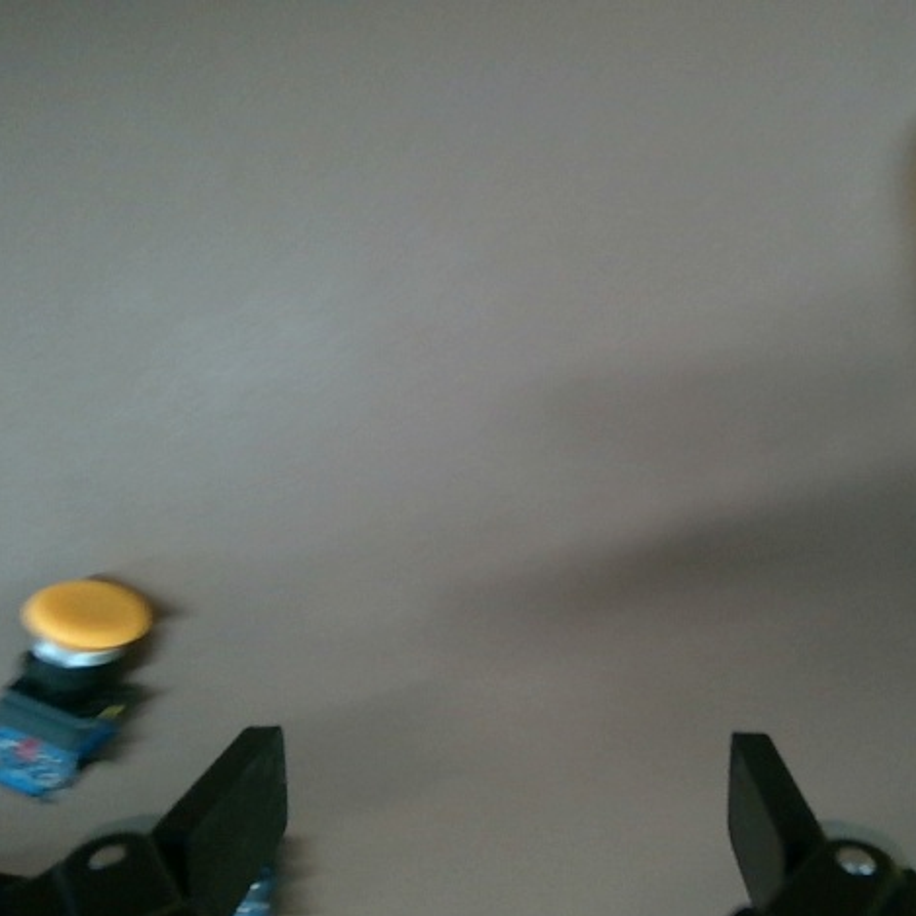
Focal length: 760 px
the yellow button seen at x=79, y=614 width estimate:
2.6 centimetres
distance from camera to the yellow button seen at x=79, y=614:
27.6 centimetres
